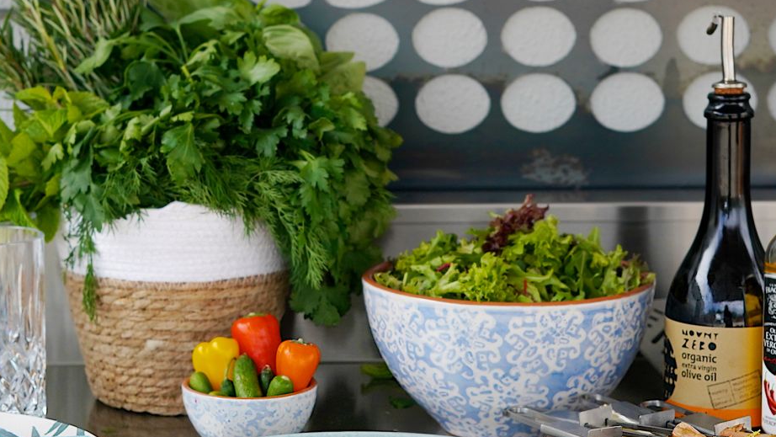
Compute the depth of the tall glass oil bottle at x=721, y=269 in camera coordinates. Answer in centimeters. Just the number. 138.0
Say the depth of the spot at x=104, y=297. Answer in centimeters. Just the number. 146.6
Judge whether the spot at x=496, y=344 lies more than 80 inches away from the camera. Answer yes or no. No
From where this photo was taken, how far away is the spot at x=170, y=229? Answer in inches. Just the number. 56.3
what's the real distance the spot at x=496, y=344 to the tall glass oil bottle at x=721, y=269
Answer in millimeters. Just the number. 184
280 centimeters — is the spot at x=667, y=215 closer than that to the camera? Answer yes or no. Yes
